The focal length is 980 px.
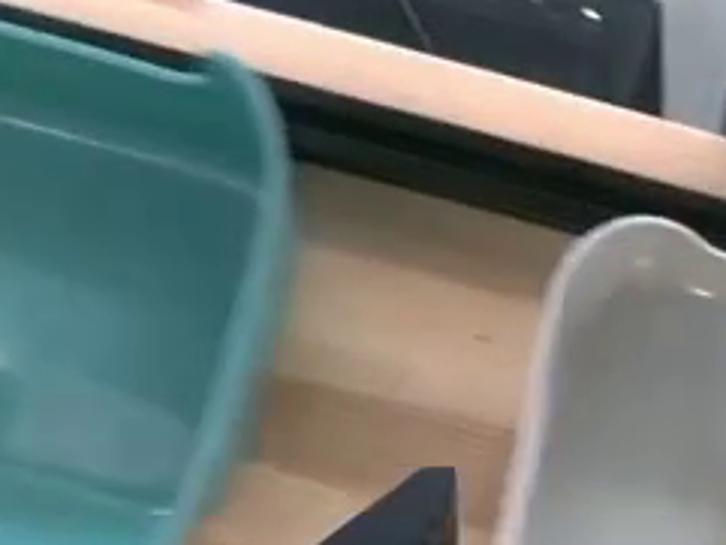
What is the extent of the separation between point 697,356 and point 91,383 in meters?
0.192

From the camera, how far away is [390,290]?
0.321m

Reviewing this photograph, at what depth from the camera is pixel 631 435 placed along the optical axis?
0.300 meters

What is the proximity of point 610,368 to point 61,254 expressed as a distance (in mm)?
180

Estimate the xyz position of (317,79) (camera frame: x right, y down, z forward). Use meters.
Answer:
(-0.012, -0.060, 0.317)

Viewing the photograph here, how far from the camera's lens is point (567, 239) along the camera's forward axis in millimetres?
312

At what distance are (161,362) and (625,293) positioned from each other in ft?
0.486

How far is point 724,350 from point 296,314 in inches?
5.45

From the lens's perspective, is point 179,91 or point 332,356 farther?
point 332,356

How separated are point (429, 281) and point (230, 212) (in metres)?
0.066

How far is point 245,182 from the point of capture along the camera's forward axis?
1.056ft

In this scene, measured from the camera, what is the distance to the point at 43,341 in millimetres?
332

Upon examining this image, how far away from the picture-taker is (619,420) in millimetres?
301

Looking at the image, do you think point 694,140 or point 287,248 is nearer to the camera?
point 287,248

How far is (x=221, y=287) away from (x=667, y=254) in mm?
142

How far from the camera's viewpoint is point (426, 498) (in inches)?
3.71

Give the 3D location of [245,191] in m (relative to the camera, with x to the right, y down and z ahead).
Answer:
(-0.035, -0.025, 0.323)

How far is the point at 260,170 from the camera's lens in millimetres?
316

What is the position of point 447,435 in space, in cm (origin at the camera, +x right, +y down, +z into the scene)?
(2.8, 5.2, 31.2)

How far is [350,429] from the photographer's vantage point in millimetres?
317

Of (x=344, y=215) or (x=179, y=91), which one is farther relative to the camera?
(x=344, y=215)
